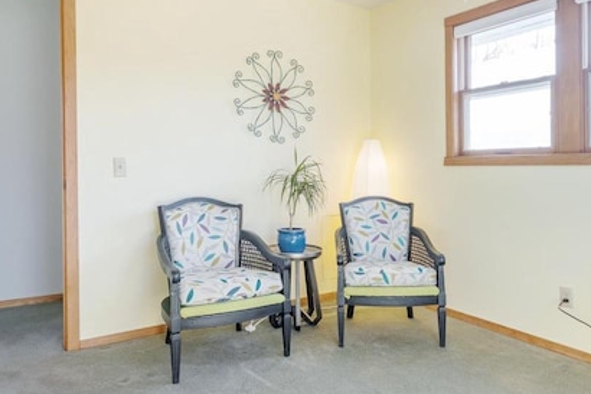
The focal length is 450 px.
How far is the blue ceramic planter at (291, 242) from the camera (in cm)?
306.4
